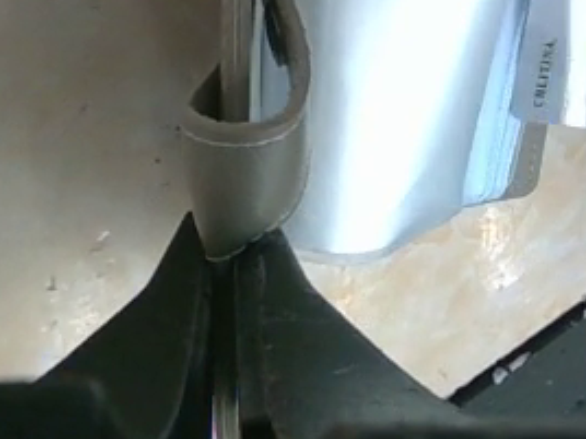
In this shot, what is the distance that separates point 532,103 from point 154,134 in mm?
88

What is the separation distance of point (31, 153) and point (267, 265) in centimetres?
7.3

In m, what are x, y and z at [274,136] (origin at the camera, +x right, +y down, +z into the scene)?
(-0.002, -0.010, 0.112)

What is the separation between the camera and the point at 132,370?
86mm

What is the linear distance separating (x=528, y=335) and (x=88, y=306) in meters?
0.179

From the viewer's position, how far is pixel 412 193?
207 millimetres

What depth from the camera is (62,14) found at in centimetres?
16.2

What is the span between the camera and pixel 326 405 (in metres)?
0.079

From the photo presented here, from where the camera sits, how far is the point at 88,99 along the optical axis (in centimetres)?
17.3

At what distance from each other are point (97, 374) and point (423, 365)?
0.707ft

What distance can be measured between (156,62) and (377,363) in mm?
106

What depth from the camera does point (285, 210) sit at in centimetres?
12.5

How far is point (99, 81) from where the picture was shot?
0.173 m

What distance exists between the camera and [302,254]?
211mm

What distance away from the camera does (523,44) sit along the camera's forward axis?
20.7cm

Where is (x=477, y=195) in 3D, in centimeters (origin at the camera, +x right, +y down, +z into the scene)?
(4.3, -0.6, 22.8)

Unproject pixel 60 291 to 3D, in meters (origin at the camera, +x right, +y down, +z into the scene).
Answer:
(-0.047, 0.014, 0.189)

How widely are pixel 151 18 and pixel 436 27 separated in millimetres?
57
